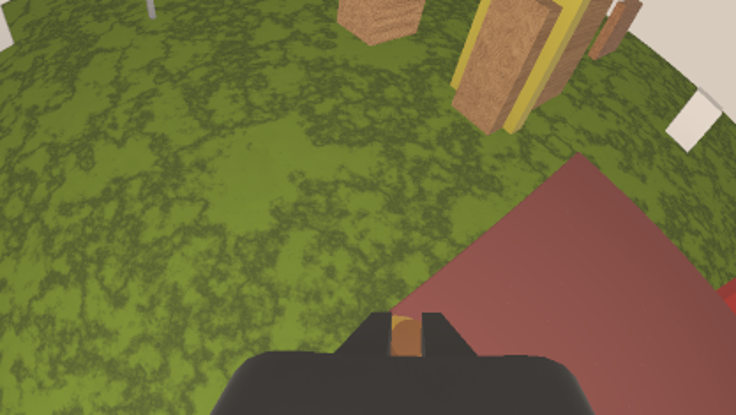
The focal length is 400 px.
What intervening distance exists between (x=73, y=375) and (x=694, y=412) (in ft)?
5.093

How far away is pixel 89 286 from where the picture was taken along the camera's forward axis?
113.4 centimetres

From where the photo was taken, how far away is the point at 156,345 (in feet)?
3.521

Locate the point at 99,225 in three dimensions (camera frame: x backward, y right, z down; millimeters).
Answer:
(-1274, -1020, 57)

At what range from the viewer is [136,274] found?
119.5cm

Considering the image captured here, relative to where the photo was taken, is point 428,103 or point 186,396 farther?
point 428,103

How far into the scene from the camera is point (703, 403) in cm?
38.4

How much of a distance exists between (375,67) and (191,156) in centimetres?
104.6

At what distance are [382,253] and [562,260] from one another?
2.973 ft

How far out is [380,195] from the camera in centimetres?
152.6

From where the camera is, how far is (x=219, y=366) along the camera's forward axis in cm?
107.4

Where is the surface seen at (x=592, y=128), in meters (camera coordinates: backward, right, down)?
(-2.043, 1.305, -0.480)

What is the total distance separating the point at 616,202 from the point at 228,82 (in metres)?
1.756

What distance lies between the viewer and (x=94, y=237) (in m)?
1.242

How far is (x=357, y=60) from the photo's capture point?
6.670 ft

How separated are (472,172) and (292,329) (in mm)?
995

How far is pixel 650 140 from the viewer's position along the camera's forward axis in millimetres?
2117

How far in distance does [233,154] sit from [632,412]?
1.539 m

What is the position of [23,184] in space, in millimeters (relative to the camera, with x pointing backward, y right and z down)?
(-1312, -1543, -116)
